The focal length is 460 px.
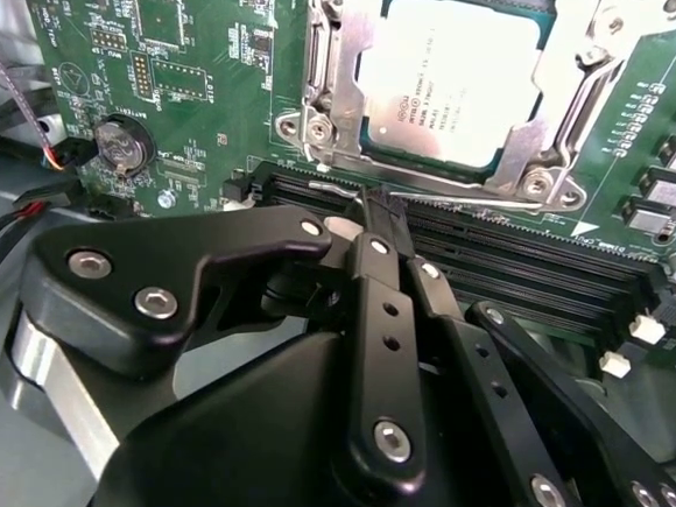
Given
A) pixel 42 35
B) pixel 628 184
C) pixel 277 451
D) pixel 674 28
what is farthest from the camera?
pixel 42 35

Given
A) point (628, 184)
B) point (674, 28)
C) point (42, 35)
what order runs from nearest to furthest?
point (674, 28) → point (628, 184) → point (42, 35)

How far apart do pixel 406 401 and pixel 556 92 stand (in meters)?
0.094

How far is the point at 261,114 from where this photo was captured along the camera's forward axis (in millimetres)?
156

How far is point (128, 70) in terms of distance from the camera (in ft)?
0.521

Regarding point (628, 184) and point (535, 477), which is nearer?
point (535, 477)

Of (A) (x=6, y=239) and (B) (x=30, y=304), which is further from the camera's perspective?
(A) (x=6, y=239)

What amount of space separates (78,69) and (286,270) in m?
0.122

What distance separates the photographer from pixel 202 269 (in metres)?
0.084

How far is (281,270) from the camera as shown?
0.108m

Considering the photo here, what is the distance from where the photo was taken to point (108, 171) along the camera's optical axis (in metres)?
0.194

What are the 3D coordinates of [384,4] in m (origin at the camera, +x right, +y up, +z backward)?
(0.012, 0.064, -0.116)

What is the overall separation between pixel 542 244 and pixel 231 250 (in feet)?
0.359

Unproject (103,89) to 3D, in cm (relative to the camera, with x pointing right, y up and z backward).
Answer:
(-8.6, 6.0, -16.7)

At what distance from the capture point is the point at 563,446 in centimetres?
9.2

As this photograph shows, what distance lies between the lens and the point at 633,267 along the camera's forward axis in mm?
149

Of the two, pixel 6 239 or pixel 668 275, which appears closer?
pixel 668 275

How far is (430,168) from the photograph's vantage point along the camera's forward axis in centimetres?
14.7

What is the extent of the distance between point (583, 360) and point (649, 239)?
0.059m

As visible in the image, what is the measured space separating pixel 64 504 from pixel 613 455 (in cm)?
13.4

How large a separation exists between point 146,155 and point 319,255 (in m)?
0.103

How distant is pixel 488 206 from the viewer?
152mm

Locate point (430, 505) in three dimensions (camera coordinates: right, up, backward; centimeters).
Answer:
(1.3, -3.6, -6.7)
